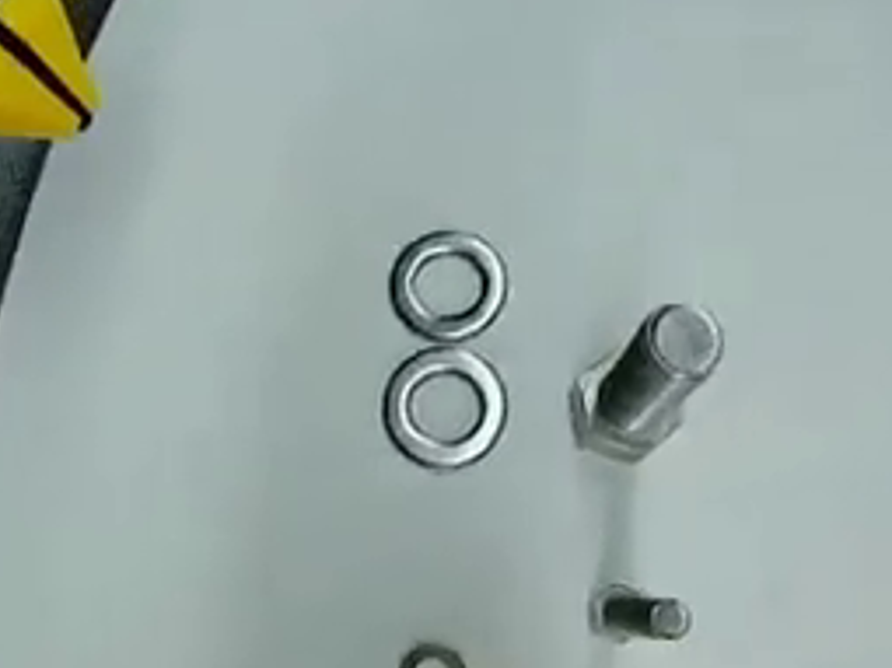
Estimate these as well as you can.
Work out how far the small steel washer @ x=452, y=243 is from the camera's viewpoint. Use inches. 9.2 in
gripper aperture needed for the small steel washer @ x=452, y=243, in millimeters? 35 mm
